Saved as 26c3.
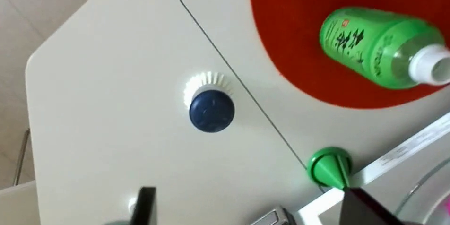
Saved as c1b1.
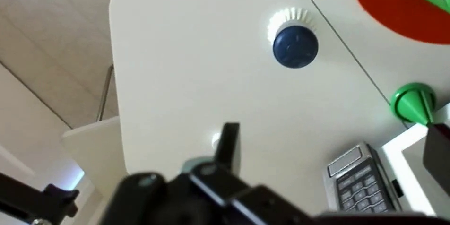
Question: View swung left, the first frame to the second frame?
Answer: yes

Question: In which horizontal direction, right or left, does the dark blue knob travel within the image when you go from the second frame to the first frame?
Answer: left

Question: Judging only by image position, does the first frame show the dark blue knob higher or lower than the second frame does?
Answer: lower

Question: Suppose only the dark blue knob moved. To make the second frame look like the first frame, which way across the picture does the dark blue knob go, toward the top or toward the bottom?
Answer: toward the bottom

